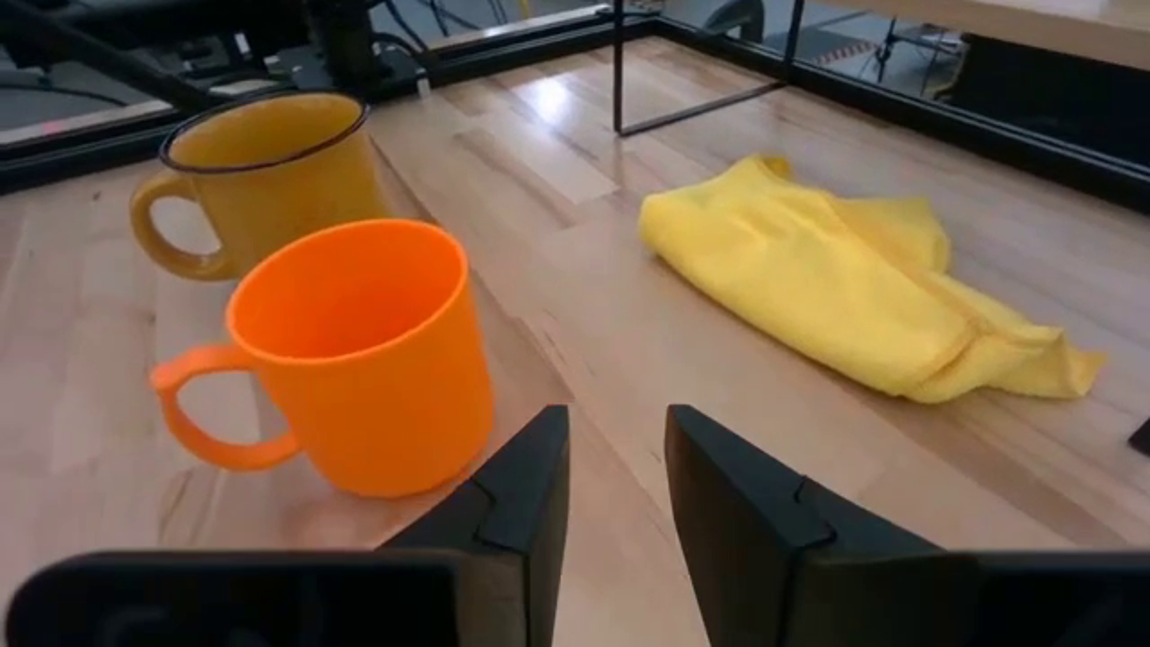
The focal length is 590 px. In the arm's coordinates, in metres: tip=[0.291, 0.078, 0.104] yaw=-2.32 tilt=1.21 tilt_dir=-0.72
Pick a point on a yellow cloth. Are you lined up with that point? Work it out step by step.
Yellow cloth: pixel (823, 263)
Going straight down, the gripper lands: below the image
Offset right in the image ≈ 0.112 m
Offset up in the image ≈ 0.178 m
Image right, in the arm's axes = (cos(yaw), sin(yaw)) = (cos(-2.32), sin(-2.32)) = (-0.681, -0.732)
Image up, in the arm's axes = (-sin(yaw), cos(yaw)) = (0.732, -0.681)
Move = offset right * image right + offset up * image up = 0.112 * (-0.681, -0.732) + 0.178 * (0.732, -0.681) = (0.054, -0.203) m
Goal = tip + move = (0.291, 0.078) + (0.054, -0.203) = (0.345, -0.125) m
Distance to move = sqrt(0.054^2 + (-0.203)^2) = 0.210 m
Lined up (within 0.02 m)? 0.210 >= 0.02, so no
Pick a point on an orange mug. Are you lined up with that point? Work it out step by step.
Orange mug: pixel (353, 326)
Going straight down, the gripper lands: below the image
Offset right in the image ≈ -0.112 m
Offset up in the image ≈ 0.123 m
Image right, in the arm's axes = (cos(yaw), sin(yaw)) = (cos(-2.32), sin(-2.32)) = (-0.681, -0.732)
Image up, in the arm's axes = (-sin(yaw), cos(yaw)) = (0.732, -0.681)
Move = offset right * image right + offset up * image up = -0.112 * (-0.681, -0.732) + 0.123 * (0.732, -0.681) = (0.166, -0.002) m
Goal = tip + move = (0.291, 0.078) + (0.166, -0.002) = (0.457, 0.076) m
Distance to move = sqrt(0.166^2 + (-0.002)^2) = 0.166 m
Lined up (within 0.02 m)? 0.166 >= 0.02, so no
